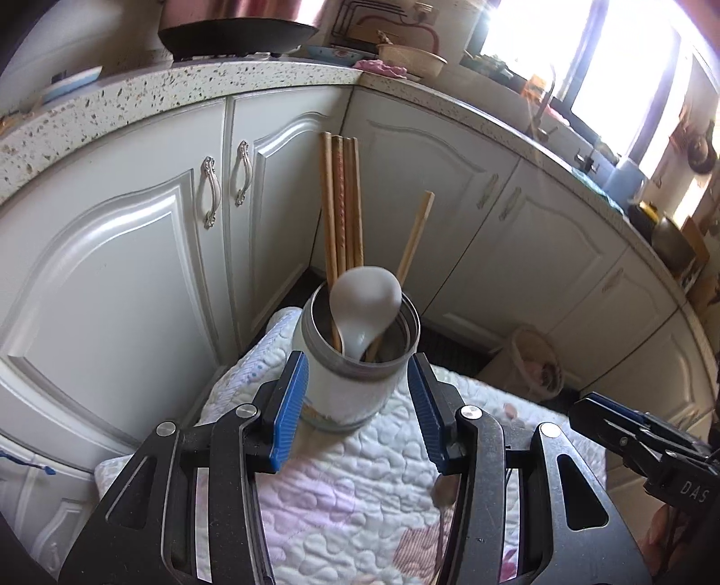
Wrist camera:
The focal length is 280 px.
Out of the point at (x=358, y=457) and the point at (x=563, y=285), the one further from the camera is the point at (x=563, y=285).
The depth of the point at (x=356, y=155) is 18.2 cm.
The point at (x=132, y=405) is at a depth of 29.6 cm.
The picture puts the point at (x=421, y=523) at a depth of 19.7 cm.
